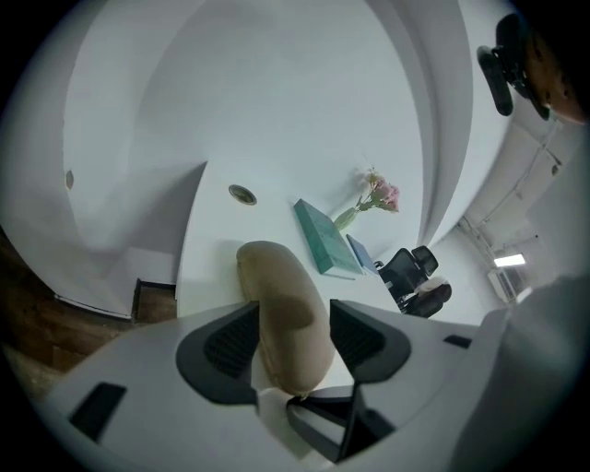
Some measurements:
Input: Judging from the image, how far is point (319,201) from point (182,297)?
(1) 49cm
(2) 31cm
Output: (1) 49cm
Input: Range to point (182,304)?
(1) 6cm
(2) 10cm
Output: (2) 10cm
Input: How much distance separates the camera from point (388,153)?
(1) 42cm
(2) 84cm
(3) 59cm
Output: (1) 42cm
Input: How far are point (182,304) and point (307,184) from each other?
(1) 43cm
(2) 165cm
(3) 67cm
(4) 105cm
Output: (1) 43cm
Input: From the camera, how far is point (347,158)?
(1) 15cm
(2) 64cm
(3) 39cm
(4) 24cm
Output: (3) 39cm
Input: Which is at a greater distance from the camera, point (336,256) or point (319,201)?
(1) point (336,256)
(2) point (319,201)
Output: (2) point (319,201)
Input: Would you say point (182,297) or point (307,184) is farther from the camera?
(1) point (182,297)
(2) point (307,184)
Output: (2) point (307,184)
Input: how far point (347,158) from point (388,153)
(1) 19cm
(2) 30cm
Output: (1) 19cm
